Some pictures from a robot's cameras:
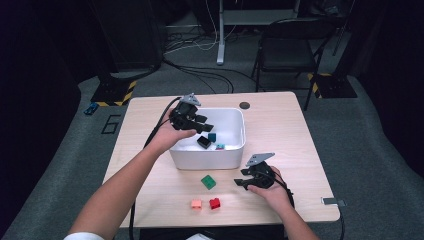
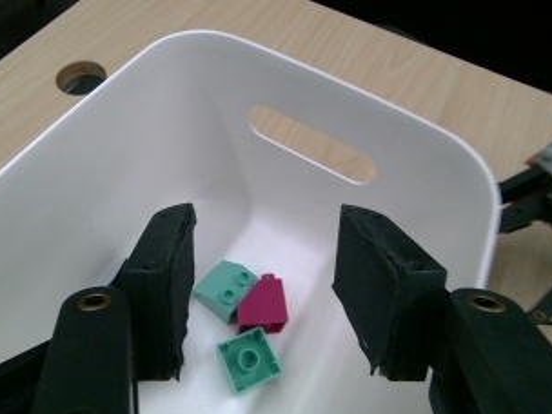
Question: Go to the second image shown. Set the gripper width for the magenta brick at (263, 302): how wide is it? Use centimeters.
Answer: ~2.9 cm

